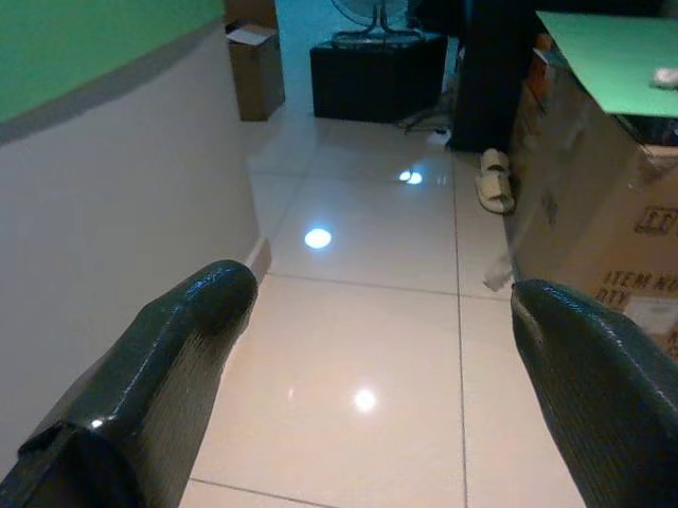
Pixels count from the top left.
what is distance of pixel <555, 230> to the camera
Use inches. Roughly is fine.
35 inches
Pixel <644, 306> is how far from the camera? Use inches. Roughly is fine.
30 inches
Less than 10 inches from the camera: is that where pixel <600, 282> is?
No
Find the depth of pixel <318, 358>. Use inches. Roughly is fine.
37 inches
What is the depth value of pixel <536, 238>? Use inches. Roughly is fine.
39 inches
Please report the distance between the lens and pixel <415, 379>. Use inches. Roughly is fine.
35 inches
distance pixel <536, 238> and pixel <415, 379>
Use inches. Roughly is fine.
17 inches
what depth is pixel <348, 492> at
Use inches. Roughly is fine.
30 inches
